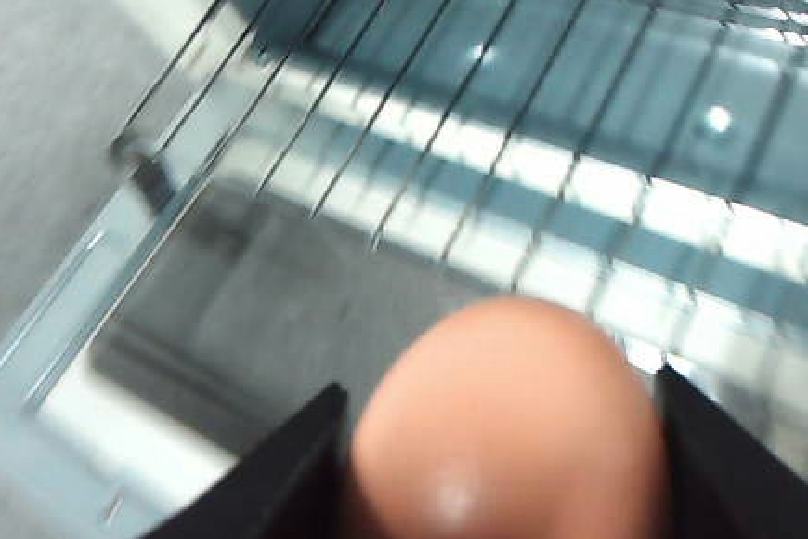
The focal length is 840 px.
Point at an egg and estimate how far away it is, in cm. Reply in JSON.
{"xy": [504, 497], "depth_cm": 9.3}
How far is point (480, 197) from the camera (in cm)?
30.7
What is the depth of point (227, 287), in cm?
34.4
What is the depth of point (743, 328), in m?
0.282
